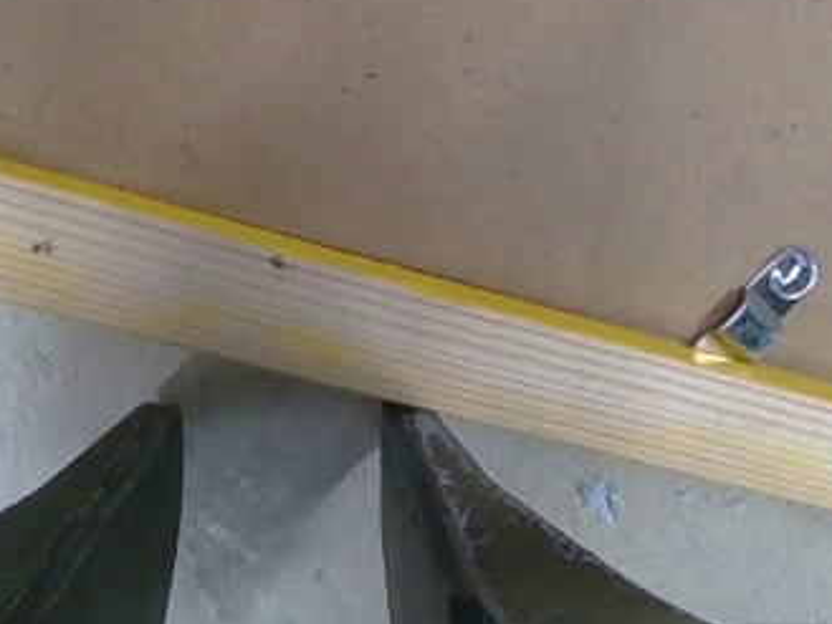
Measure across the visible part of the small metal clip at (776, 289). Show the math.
Physical size ≈ 1.6 cm
Edges: (731, 351), (804, 252)
Size in the image = √((804 - 731)² + (351 - 252)²) = 123 px
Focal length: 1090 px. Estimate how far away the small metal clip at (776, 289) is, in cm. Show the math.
Distance = focal length · physical size / size in the image = 1090 · 1.6 / 123 = 14.2 cm
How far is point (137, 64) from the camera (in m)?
0.130
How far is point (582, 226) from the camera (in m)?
0.139
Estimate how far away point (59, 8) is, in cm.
12.7
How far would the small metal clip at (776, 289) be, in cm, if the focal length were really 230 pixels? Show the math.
Distance = focal length · physical size / size in the image = 230 · 1.6 / 123 = 3.0 cm
